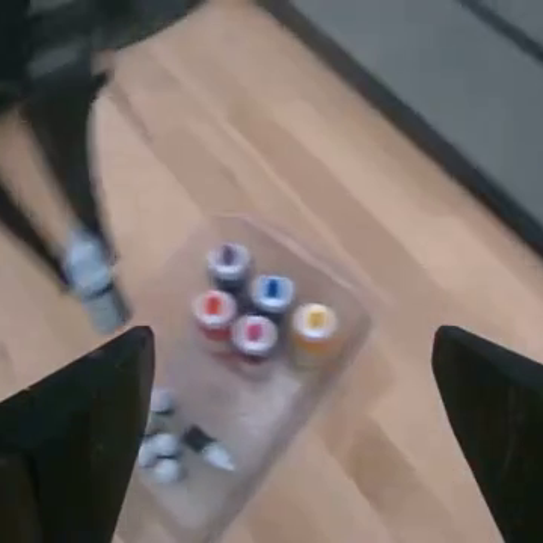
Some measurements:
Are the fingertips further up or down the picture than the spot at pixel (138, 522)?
Up
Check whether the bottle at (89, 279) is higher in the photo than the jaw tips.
Yes
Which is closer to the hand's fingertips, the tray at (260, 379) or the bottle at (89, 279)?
The bottle
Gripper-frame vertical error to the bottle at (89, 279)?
Down 2.1 cm
